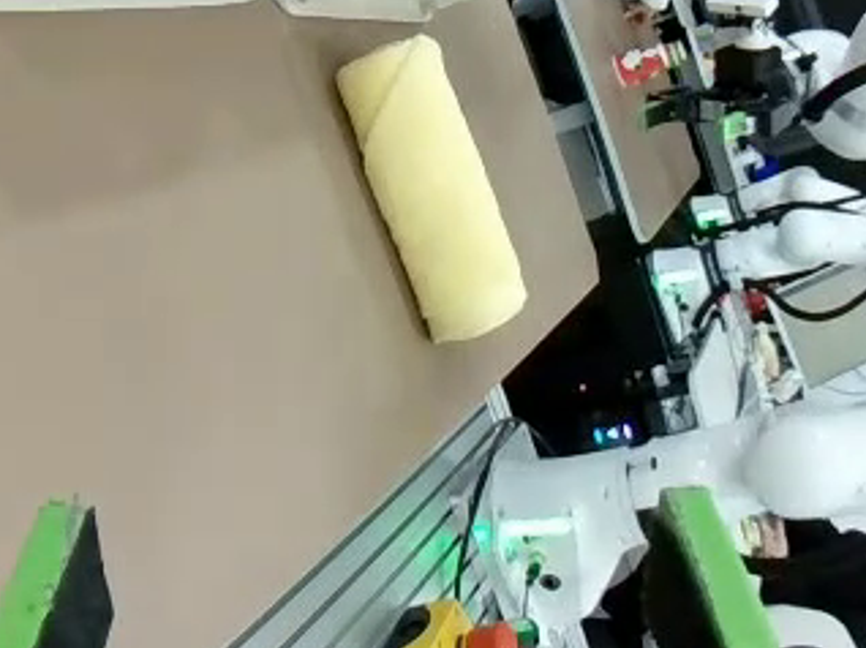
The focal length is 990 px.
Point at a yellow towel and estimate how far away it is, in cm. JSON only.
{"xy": [431, 186], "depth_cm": 66.8}
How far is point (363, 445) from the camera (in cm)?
59.3
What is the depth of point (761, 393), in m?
2.709
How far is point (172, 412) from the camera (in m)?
0.452
